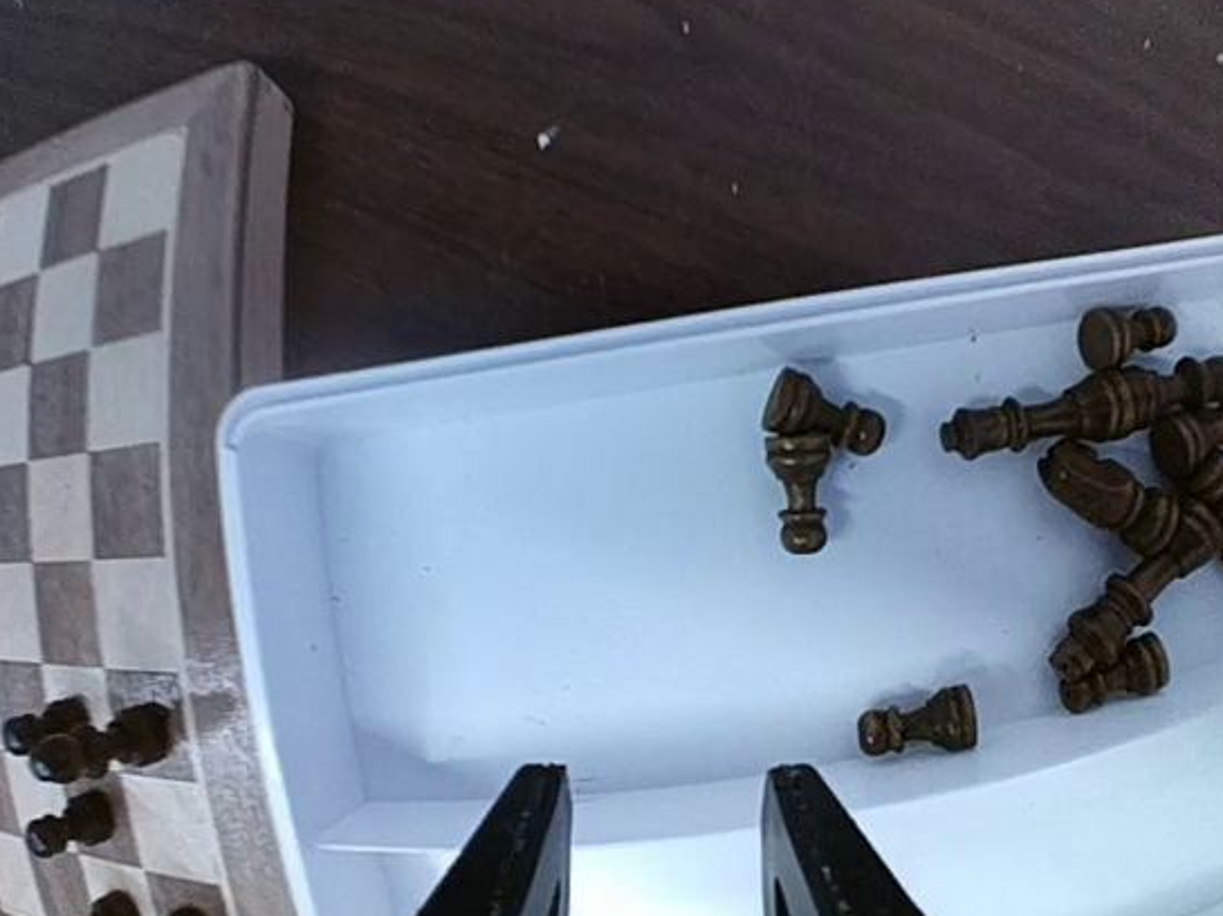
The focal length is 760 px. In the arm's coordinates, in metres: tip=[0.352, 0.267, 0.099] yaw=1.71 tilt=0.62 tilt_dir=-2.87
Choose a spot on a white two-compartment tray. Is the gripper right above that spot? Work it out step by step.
White two-compartment tray: pixel (503, 557)
Spot straight below the gripper: (698, 692)
Offset right in the picture: about -0.047 m
Offset up in the picture: about 0.034 m
Picture right, in the arm's axes = (cos(yaw), sin(yaw)) = (cos(1.71), sin(1.71)) = (-0.139, 0.990)
Picture up, in the arm's axes = (-sin(yaw), cos(yaw)) = (-0.990, -0.139)
Move = offset right * picture right + offset up * picture up = -0.047 * (-0.139, 0.990) + 0.034 * (-0.990, -0.139) = (-0.027, -0.051) m
Goal = tip + move = (0.352, 0.267) + (-0.027, -0.051) = (0.325, 0.216) m
Length of the move = sqrt((-0.027)^2 + (-0.051)^2) = 0.058 m
Lined up (within 0.02 m)? 0.058 >= 0.02, so no
